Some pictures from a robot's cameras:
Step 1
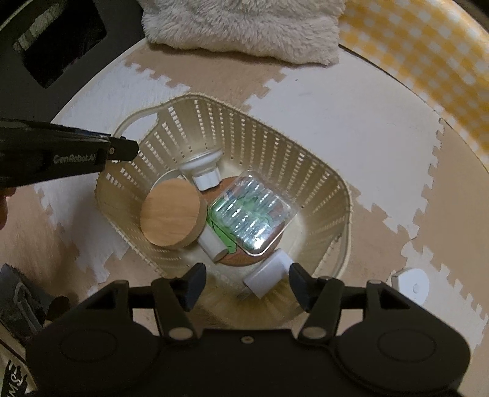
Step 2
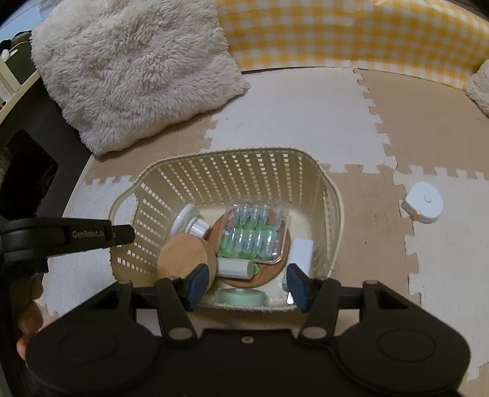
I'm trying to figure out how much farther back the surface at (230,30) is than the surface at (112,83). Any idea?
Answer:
6.9 cm
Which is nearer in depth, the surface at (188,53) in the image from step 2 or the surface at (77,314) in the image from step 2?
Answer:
the surface at (77,314) in the image from step 2
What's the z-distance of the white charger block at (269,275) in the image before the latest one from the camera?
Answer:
19.8 cm
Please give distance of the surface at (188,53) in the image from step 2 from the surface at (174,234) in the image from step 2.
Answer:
27.9 cm
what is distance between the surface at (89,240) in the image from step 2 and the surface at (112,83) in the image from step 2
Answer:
30.7 cm
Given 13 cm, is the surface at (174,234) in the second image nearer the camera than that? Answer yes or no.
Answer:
no
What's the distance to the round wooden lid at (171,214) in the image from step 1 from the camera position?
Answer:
19.7 cm
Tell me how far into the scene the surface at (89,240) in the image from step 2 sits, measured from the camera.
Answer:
11.1 cm
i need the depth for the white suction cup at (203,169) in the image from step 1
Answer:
22.7 cm
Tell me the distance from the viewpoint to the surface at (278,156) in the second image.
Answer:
20.2 cm
